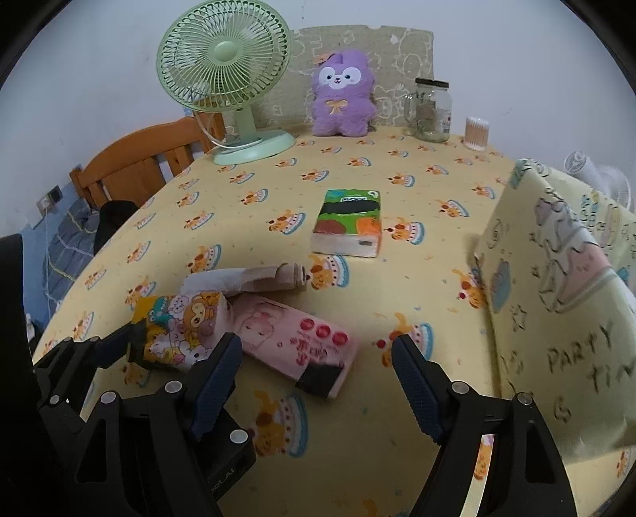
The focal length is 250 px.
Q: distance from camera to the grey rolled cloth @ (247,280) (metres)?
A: The grey rolled cloth @ (247,280) sits about 0.162 metres away.
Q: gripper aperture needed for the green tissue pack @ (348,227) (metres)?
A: Roughly 0.052 metres.
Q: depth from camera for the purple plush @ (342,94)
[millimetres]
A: Looks like 395 millimetres.
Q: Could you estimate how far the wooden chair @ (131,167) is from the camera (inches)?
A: It's 25.7 inches away.
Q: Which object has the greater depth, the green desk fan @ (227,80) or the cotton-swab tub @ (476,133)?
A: the cotton-swab tub
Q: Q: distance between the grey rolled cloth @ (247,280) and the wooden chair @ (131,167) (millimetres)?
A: ~895 millimetres
